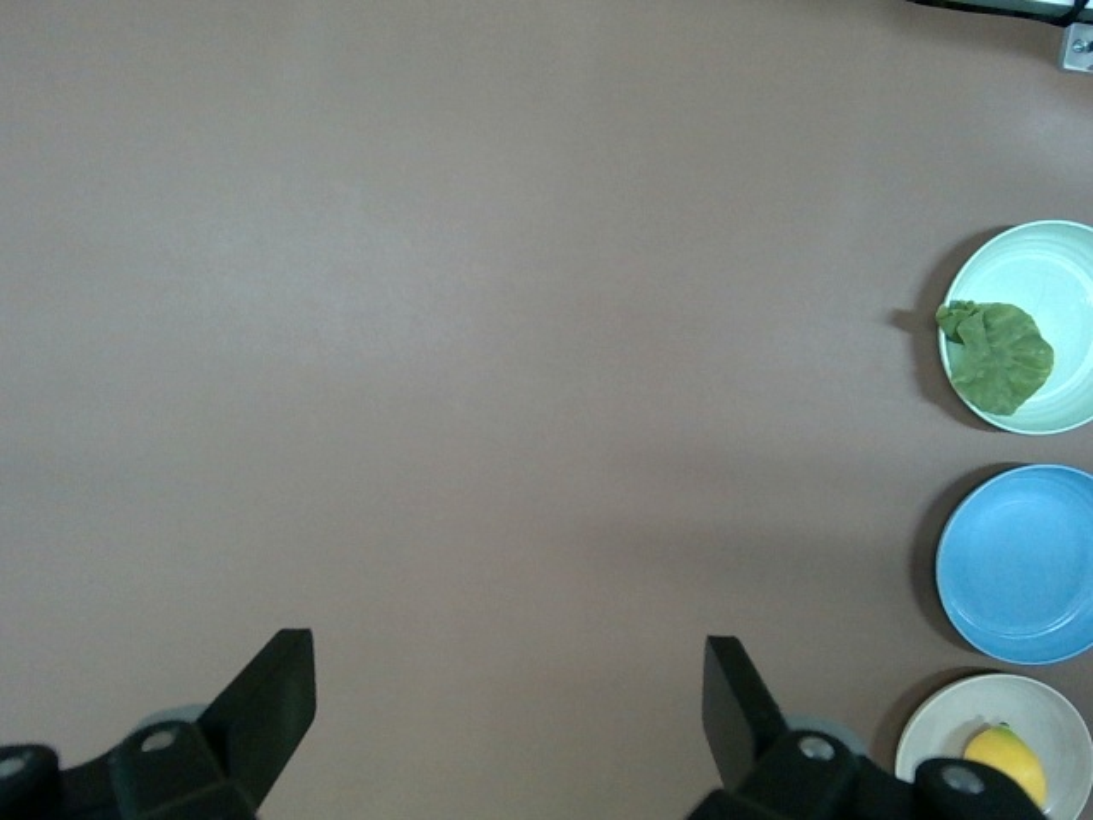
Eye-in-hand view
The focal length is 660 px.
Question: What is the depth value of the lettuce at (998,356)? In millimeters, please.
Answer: roughly 619 mm

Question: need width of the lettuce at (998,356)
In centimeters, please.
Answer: roughly 9.0 cm

